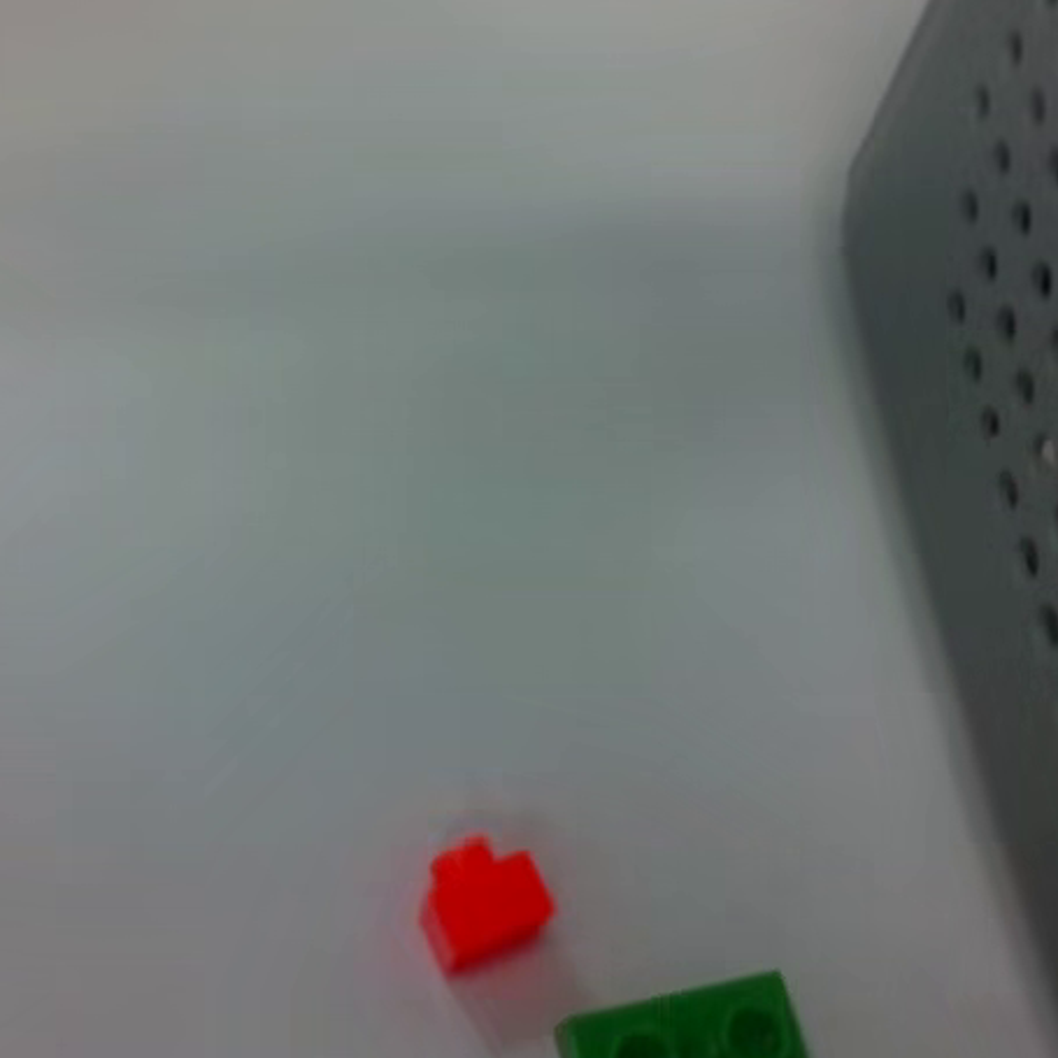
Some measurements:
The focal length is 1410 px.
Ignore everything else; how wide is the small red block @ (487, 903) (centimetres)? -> 1.8 centimetres
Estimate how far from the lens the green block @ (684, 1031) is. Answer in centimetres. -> 19.3 centimetres
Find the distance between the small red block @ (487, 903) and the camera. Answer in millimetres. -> 195 millimetres
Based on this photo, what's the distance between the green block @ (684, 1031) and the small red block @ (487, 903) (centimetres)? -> 3.1 centimetres
